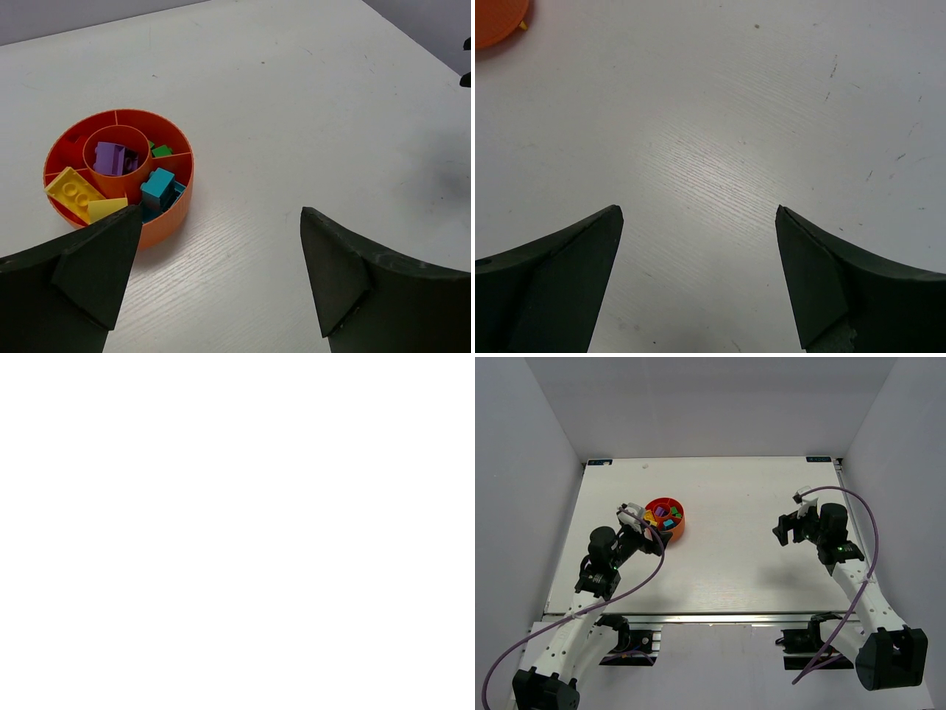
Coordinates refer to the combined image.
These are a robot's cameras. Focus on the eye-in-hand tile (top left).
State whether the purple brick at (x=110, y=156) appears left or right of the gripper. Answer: left
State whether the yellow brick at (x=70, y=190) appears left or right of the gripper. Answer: left
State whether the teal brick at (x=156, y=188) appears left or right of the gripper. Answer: left
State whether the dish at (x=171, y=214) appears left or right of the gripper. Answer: left
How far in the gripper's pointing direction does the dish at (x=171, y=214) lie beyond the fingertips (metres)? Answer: 0.077 metres
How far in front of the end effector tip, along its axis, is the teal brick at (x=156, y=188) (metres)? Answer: 0.091 metres
